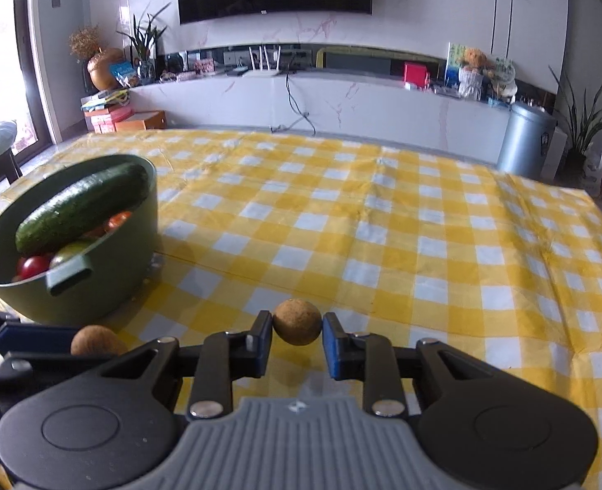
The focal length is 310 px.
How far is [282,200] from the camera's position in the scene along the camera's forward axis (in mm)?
351

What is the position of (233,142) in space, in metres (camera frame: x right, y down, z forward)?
(-0.114, -0.173, 0.494)

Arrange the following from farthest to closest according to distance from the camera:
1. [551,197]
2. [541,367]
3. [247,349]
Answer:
[551,197] > [541,367] > [247,349]

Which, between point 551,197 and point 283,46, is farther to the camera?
point 283,46

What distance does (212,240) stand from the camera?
0.297m

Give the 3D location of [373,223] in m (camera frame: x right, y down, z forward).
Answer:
(0.075, -0.023, 0.316)

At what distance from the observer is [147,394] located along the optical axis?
2.22 inches

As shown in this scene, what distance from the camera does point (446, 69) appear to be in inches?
55.94

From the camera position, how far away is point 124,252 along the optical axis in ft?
0.637

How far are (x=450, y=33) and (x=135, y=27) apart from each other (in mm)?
2042

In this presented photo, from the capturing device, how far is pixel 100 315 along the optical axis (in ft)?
0.678

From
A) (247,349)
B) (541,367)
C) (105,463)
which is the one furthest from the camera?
(541,367)

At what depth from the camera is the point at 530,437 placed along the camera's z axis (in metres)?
0.037

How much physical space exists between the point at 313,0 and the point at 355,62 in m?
0.467

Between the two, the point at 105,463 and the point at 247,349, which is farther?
the point at 247,349

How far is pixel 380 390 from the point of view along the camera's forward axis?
6.3 cm

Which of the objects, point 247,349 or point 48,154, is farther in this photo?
point 48,154

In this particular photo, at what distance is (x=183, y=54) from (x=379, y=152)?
2049mm

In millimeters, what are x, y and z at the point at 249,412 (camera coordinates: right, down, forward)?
(-10, 33, 54)

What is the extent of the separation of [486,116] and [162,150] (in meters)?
1.557

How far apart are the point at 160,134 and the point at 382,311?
54.7cm

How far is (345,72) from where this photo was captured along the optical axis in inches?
63.82

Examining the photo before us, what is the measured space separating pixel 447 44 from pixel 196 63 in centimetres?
163.7
